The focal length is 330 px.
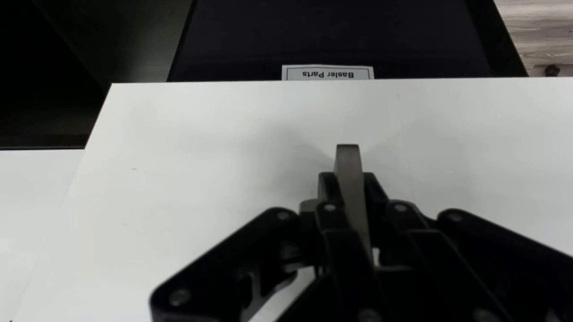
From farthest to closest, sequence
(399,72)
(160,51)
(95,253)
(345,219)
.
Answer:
(160,51) → (399,72) → (95,253) → (345,219)

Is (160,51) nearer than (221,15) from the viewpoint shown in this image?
No

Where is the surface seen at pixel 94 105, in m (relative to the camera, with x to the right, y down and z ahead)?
(-0.412, -0.120, 0.698)

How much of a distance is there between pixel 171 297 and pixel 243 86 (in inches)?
7.70

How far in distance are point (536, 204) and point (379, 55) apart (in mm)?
206

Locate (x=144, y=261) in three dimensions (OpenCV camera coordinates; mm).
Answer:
(-84, 58, 192)

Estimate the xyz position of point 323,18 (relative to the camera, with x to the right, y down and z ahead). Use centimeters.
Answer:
(4.0, -16.5, 37.6)

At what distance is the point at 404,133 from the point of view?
227mm

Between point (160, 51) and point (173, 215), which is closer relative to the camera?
point (173, 215)

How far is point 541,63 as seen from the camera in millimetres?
1846

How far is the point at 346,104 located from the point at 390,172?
0.062 meters

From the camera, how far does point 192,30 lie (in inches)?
14.98

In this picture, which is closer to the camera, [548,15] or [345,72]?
[345,72]

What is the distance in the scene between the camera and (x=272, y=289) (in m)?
0.118

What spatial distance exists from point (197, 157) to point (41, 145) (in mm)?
233

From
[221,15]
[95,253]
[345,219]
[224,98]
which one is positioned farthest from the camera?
[221,15]

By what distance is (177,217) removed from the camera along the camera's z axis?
205 millimetres

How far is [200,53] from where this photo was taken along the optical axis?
359 millimetres

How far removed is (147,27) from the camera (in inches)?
24.97

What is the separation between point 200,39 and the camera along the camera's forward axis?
37.1 cm

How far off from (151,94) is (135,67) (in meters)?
0.534

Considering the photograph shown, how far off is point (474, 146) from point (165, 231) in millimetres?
207

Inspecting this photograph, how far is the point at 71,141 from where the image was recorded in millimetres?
346
